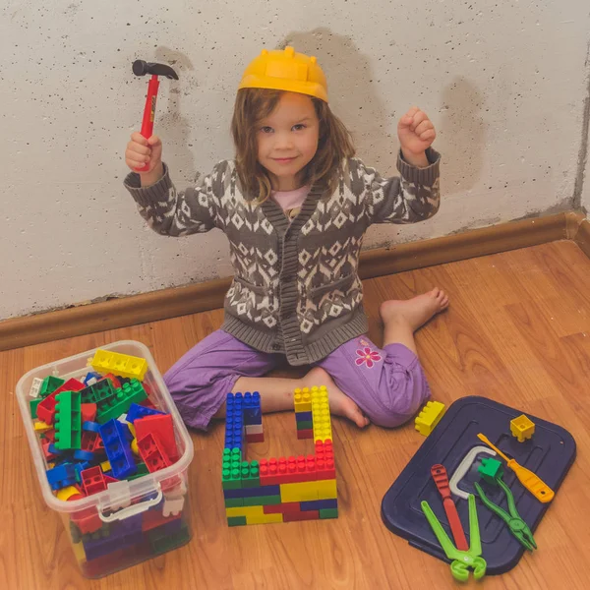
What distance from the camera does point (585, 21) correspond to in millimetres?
1205

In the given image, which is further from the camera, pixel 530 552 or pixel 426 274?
pixel 426 274

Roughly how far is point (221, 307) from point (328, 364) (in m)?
0.29

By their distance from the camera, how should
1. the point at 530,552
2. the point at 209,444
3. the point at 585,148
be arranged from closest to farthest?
the point at 530,552 → the point at 209,444 → the point at 585,148

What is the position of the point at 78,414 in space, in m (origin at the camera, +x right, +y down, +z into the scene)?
(-0.29, 0.16, 0.99)

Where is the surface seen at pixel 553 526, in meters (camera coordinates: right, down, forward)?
(0.33, 0.30, 0.96)

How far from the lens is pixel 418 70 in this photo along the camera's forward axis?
118cm

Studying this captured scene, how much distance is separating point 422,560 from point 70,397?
1.65ft

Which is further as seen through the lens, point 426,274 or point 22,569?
point 426,274

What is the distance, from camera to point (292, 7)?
1.08 meters

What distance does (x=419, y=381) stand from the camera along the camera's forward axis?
112 centimetres

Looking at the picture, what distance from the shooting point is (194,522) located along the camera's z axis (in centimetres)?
101

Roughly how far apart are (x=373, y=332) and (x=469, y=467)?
0.31 meters

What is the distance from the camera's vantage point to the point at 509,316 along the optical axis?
50.4 inches

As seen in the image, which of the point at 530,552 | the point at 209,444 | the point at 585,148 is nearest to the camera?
the point at 530,552

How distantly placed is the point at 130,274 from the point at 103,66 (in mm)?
372

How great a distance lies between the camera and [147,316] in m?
1.34

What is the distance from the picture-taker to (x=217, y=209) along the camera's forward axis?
1110 mm

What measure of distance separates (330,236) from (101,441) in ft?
1.41

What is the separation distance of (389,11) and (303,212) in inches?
13.3

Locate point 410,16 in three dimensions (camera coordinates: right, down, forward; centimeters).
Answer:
(17, -42, 113)

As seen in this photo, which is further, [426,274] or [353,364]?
[426,274]

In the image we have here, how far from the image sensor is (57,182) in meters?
1.17
